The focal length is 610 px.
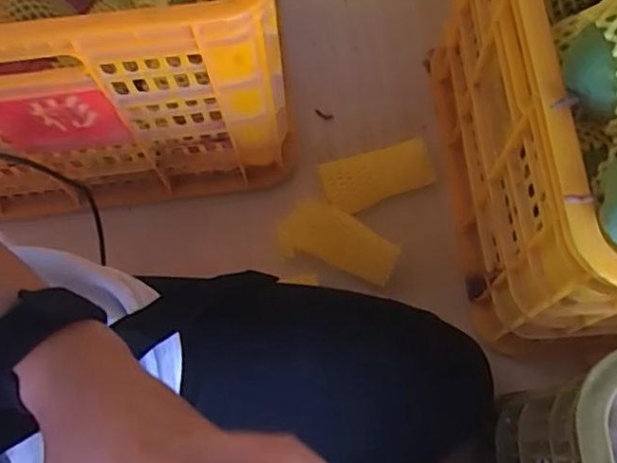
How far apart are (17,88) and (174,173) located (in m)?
0.195

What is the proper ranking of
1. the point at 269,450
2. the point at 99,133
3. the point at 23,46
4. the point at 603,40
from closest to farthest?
the point at 269,450 < the point at 603,40 < the point at 23,46 < the point at 99,133

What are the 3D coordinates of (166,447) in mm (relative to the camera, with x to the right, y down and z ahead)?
(-55, 85, 241)

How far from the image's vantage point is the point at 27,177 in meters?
0.648

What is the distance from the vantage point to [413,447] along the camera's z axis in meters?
0.530

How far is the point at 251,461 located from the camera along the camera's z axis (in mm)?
232

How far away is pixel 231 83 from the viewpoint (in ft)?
1.727

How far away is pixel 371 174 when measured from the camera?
2.307ft

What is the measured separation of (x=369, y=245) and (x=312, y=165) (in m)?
0.124

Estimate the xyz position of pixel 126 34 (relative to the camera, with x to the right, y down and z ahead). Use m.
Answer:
(-0.129, -0.140, 0.447)

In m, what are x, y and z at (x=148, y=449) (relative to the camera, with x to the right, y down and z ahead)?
(-0.062, 0.084, 0.239)

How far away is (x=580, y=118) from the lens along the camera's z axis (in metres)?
0.454

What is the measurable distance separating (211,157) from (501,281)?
0.323m

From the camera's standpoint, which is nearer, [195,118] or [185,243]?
[195,118]

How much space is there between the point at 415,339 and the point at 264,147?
258 mm

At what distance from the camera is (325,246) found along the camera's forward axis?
0.658 m

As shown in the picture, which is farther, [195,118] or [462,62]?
[462,62]

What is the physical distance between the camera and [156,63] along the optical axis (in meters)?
0.489

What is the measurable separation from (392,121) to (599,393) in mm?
578

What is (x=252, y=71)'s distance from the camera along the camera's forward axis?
522 mm

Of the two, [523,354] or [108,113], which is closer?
[108,113]

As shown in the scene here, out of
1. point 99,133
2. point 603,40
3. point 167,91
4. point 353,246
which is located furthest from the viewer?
point 353,246

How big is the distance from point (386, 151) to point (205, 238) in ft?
0.738
